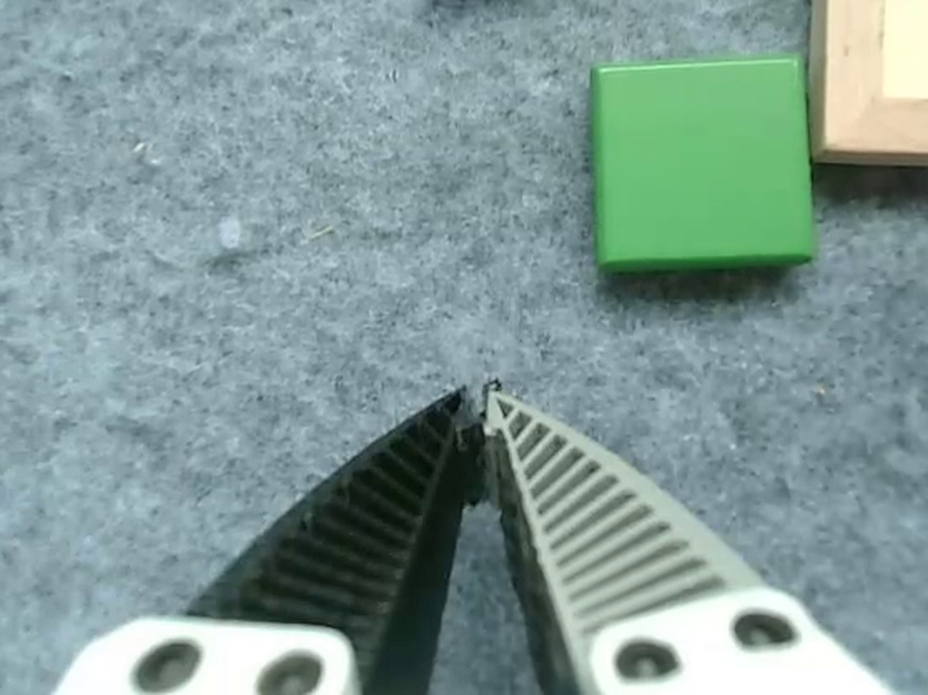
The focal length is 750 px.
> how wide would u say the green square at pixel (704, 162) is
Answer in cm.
3.5
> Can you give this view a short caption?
A robot gripper points toward a green block beside a wooden-edged object on grey felt-like fabric.
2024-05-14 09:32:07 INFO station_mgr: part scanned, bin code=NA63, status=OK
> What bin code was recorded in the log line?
NA63
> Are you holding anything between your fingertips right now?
No, nothing is held between my fingertips.
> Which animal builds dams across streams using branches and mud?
The beaver
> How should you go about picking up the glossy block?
Open the fingers, line them up with two opposite sides, and squeeze gently so the smooth surface doesn't slip.
